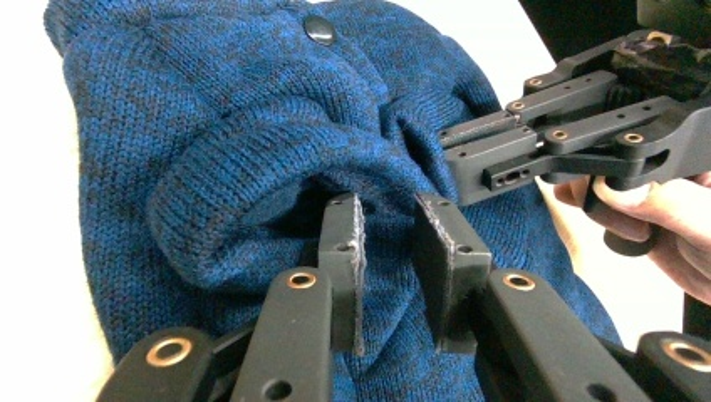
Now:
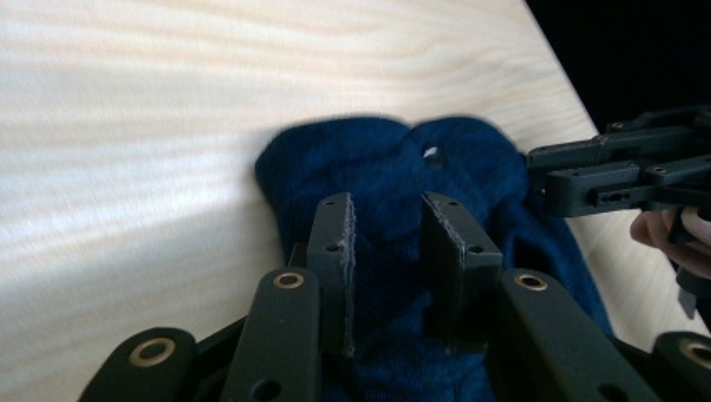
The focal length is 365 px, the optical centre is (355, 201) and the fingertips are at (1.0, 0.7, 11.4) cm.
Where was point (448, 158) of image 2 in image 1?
[340, 35]
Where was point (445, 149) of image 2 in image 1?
[337, 28]
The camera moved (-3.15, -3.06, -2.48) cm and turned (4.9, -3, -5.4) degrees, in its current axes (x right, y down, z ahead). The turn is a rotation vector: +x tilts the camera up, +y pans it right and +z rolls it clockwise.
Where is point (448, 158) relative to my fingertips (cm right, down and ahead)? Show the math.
Match in image 1: (340, 35)
Lens distortion: small
Without the rotation = (340, 35) rotated by (-4.9, 3, 5.4) degrees = (373, 72)
Shift in y = 72 - 158 = -86 px
Pixels from centre = 72 - 201 = -129 px
Depth = (focal length * move down - pixels from centre * move ahead) / shift = (365 * (-3.06) - (-129) * (-2.48)) / (-86) = (-1116.9 - 319.92) / (-86) = -1436.82 / (-86) = 16.7 cm
Right of the camera = (x - centre x) * depth / focal length = (448 - 355) * 16.7 / 365 = 4.3 cm
Down from the camera = (y - centre y) * depth / focal length = (158 - 201) * 16.7 / 365 = -2.0 cm
Offset = (right, down, depth) - fingertips = (4.3, -2.0, 16.7) - (1.0, 0.7, 11.4) = (3.3, -2.7, 5.3) cm
Would closing now pinch that exact spot? no
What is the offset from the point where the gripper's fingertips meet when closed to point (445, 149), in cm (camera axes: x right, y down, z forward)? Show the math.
Match in image 1: (337, 28)
Lens distortion: small
Without the rotation = (337, 28) rotated by (-4.9, 3, 5.4) degrees = (371, 65)
Shift in y = 65 - 149 = -84 px
Pixels from centre = 65 - 201 = -136 px
Depth = (focal length * move down - pixels from centre * move ahead) / shift = (365 * (-3.06) - (-136) * (-2.48)) / (-84) = (-1116.9 - 337.28) / (-84) = -1454.18 / (-84) = 17.3 cm
Right of the camera = (x - centre x) * depth / focal length = (445 - 355) * 17.3 / 365 = 4.3 cm
Down from the camera = (y - centre y) * depth / focal length = (149 - 201) * 17.3 / 365 = -2.5 cm
Offset = (right, down, depth) - fingertips = (4.3, -2.5, 17.3) - (1.0, 0.7, 11.4) = (3.3, -3.2, 5.9) cm
Would closing now pinch that exact spot? no
